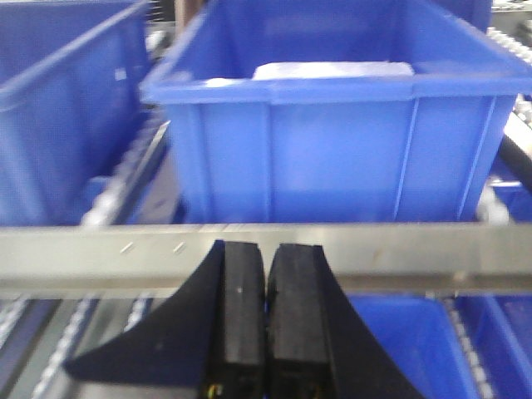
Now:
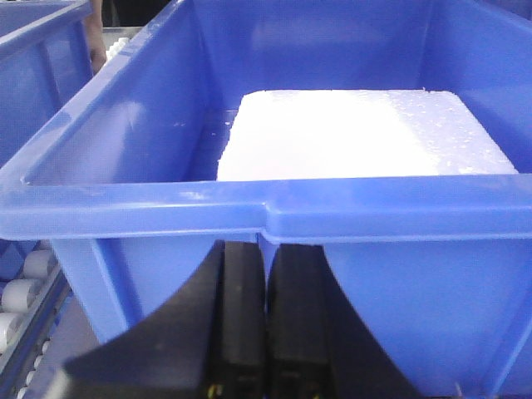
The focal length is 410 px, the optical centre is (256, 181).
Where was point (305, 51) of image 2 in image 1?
[305, 38]
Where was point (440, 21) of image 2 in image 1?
[401, 15]
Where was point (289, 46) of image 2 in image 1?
[293, 34]
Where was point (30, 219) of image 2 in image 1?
[157, 96]
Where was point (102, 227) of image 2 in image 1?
[186, 101]
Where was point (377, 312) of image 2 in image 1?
[313, 157]
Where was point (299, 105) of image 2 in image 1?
[295, 73]
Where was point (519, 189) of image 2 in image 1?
[363, 84]
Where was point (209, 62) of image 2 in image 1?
[235, 46]
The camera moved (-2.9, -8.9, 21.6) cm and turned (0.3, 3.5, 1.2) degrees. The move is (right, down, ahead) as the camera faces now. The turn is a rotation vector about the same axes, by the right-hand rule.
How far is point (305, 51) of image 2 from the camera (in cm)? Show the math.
Same point in image 1: (305, 38)
Lens distortion: small
Without the rotation = (305, 38) rotated by (-0.3, -3.5, -1.2) degrees = (277, 40)
Parallax in x = 277 − 305 = -28 px
Pixels from centre = 277 − 256 = 21 px
Depth = (focal length × move right − pixels from centre × move ahead) ÷ parallax = (410 × (-2.9) − 21 × 21.6) ÷ (-28) = (-1189 − 453.6) ÷ (-28) = -1642.6 ÷ (-28) = 58.7 cm
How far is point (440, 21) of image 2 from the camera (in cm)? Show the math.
Same point in image 1: (401, 15)
Lens distortion: small
Without the rotation = (401, 15) rotated by (-0.3, -3.5, -1.2) degrees = (370, 18)
Parallax in x = 370 − 440 = -70 px
Pixels from centre = 370 − 256 = 114 px
Depth = (focal length × move right − pixels from centre × move ahead) ÷ parallax = (410 × (-2.9) − 114 × 21.6) ÷ (-70) = (-1189 − 2462.4) ÷ (-70) = -3651.4 ÷ (-70) = 52.2 cm
